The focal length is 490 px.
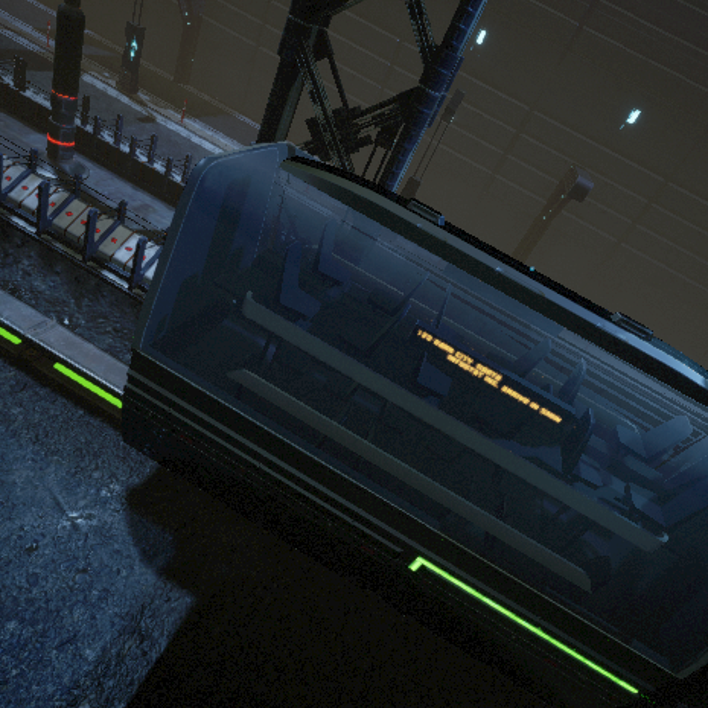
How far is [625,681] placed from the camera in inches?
256

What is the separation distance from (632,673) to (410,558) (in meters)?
3.08

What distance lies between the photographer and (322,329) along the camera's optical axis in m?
6.52

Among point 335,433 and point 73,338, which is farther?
point 73,338

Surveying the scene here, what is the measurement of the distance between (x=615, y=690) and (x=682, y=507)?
276 cm

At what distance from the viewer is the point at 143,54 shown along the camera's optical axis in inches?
905

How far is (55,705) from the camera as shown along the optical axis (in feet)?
20.6

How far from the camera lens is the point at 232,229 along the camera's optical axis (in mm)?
6974

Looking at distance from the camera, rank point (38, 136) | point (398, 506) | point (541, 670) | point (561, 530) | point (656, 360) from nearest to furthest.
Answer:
point (656, 360)
point (398, 506)
point (541, 670)
point (561, 530)
point (38, 136)

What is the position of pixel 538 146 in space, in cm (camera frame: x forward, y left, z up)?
(1914, -756, 851)

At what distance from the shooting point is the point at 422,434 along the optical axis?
868 cm

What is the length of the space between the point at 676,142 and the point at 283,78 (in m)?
16.6

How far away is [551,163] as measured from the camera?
19262mm

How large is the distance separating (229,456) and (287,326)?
7.42 feet

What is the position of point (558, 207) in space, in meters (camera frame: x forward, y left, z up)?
(18.73, -8.12, 5.84)

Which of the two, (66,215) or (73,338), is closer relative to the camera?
(73,338)

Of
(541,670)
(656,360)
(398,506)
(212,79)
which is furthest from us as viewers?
(212,79)

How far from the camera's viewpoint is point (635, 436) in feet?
23.2

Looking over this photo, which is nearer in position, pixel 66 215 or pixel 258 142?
pixel 258 142

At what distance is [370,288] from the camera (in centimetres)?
768

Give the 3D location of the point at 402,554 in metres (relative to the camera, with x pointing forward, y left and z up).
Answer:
(6.80, -0.67, -2.69)

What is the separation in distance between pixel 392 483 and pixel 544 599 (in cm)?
248

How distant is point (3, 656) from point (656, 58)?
916 inches
